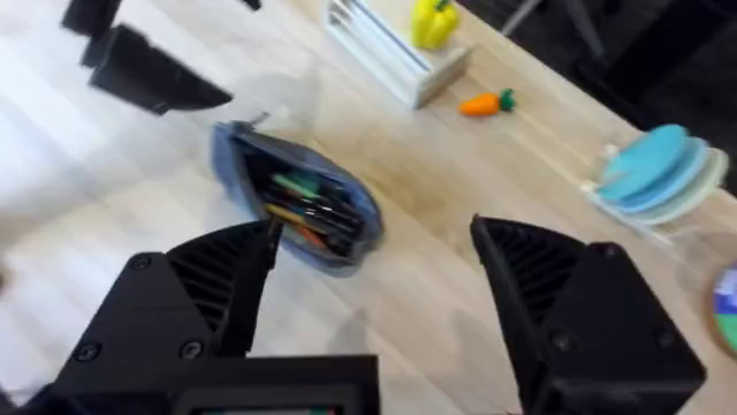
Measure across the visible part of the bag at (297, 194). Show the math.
Actual size ≈ 23.1 cm
Edge pixels: (213, 129), (369, 250)
Apparent size = √((369 - 213)² + (250 - 129)²) = 197 px
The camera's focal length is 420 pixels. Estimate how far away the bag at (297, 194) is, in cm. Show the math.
Distance = focal length · actual size / apparent size = 420 · 23.1 / 197 = 49.2 cm
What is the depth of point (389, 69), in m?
0.582
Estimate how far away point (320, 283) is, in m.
0.505
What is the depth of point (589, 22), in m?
1.670
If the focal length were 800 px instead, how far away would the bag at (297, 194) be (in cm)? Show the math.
Distance = focal length · actual size / apparent size = 800 · 23.1 / 197 = 93.8 cm
